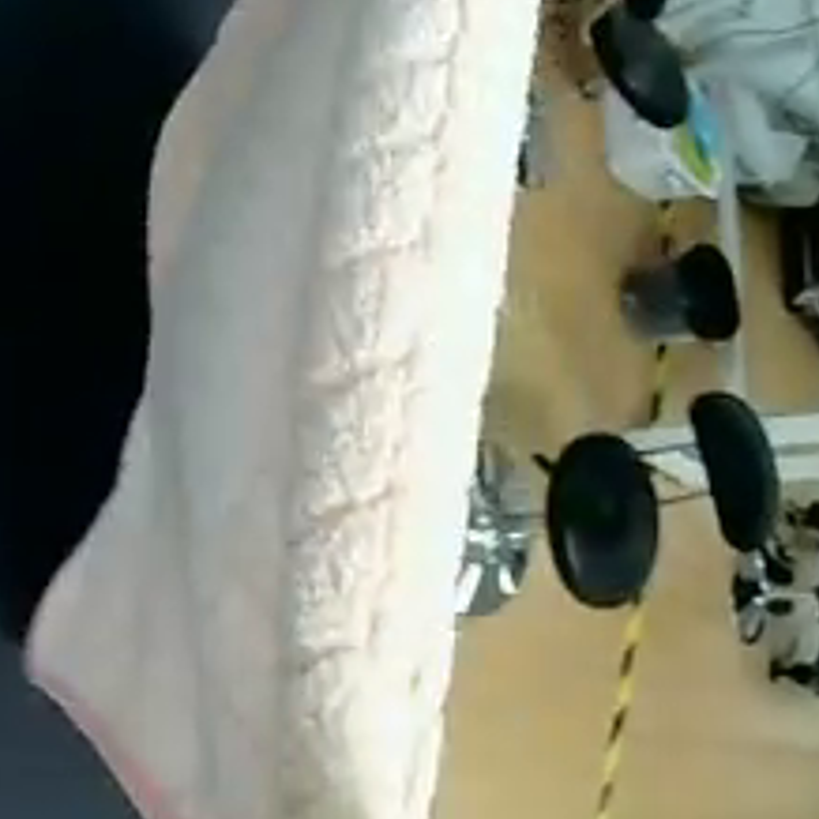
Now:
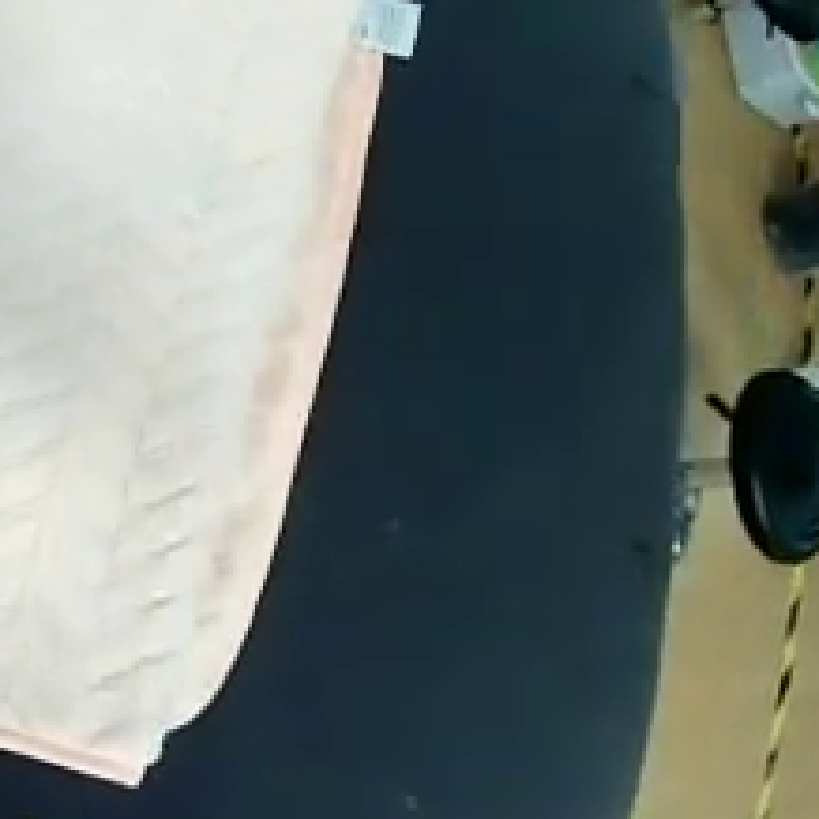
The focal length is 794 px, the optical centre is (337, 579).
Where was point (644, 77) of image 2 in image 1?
hidden
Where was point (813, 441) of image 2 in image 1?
[629, 496]
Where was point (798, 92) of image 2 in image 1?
[663, 169]
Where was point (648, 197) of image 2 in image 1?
hidden
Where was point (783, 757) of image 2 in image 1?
[617, 792]
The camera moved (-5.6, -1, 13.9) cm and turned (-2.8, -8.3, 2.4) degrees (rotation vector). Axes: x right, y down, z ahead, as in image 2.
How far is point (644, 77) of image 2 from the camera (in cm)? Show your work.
Match in image 1: hidden, so can't triangulate
Depth by eye ≈ 37.8 cm
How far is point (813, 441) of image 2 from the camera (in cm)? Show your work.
Match in image 1: (629, 496)
Lens distortion: too large to triangulate
Depth by eye ≈ 101.6 cm
